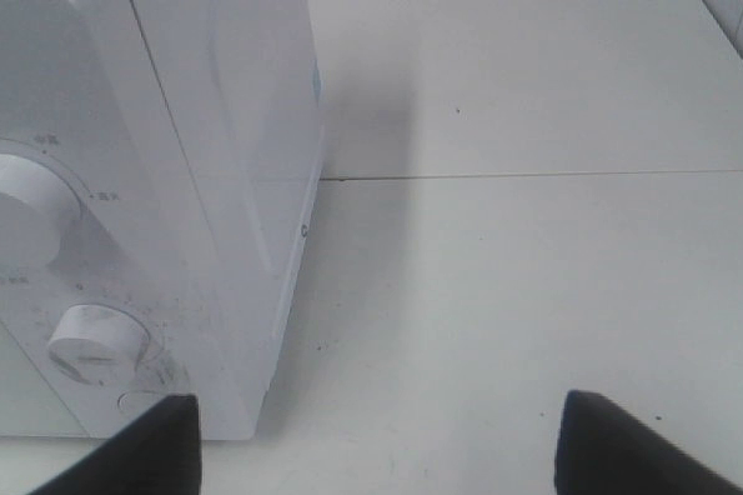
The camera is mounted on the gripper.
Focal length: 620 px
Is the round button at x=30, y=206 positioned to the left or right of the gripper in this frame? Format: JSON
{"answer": "left"}

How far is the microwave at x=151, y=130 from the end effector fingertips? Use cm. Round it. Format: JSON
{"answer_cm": 15}

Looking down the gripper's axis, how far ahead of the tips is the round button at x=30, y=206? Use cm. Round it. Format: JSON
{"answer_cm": 10}

